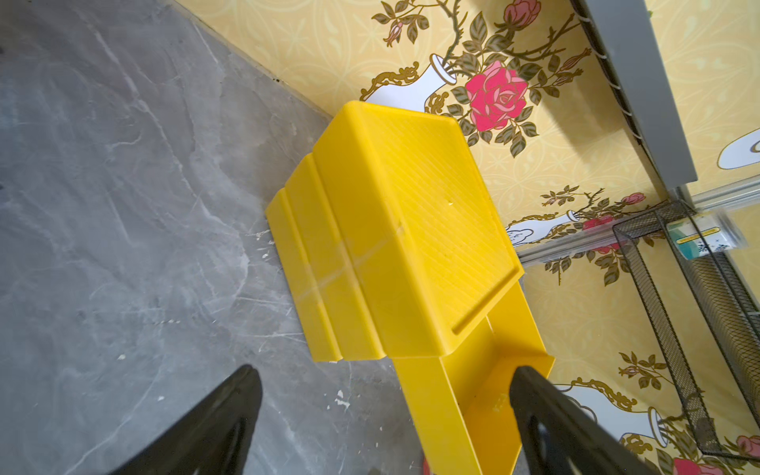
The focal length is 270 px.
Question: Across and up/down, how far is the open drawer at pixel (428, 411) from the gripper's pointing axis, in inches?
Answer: Move 1.5 inches to the right and 5.5 inches down.

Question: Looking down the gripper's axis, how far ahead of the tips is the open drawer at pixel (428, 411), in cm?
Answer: Approximately 7.2 centimeters.

